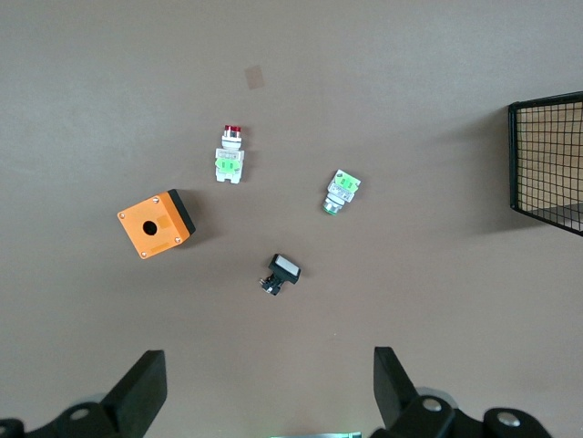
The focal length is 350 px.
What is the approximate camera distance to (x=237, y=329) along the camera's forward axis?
24.17 inches

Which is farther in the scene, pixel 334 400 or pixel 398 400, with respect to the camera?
pixel 334 400

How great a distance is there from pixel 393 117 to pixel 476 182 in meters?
0.161

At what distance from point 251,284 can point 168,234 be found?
6.42 inches

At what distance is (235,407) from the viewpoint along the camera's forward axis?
65.7cm

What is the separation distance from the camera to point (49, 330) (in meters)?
0.631

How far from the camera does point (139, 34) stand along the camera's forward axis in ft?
1.641

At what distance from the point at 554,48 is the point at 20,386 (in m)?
1.050

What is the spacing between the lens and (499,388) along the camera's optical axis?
62.0 centimetres

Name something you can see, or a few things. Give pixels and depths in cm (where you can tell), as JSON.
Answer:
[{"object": "orange box", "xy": [155, 224], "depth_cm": 50.5}, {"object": "red button", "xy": [230, 157], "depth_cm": 51.6}, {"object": "black wire basket", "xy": [547, 161]}]

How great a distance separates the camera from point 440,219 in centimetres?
54.8

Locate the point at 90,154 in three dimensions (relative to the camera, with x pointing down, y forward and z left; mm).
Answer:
(-107, 547, 318)

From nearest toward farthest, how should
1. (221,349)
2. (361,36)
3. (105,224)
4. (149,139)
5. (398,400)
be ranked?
(398,400) < (361,36) < (149,139) < (105,224) < (221,349)

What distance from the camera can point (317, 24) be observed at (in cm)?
48.7

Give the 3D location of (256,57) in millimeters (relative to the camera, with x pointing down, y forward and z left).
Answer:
(-235, 502, 54)

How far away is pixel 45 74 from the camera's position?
0.519 meters

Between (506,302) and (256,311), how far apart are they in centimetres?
41.6

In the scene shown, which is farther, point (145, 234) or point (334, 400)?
point (334, 400)
